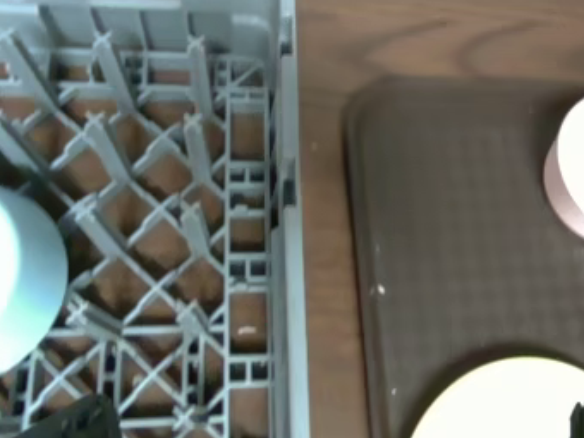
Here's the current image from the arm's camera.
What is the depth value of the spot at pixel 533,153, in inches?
about 17.1 in
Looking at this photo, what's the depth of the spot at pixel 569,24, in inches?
about 19.0 in
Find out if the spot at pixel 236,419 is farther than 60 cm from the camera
no
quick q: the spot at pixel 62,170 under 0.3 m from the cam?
no
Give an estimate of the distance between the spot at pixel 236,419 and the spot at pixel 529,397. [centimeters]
about 19.6 cm
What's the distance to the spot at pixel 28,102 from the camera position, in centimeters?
about 41.6 cm
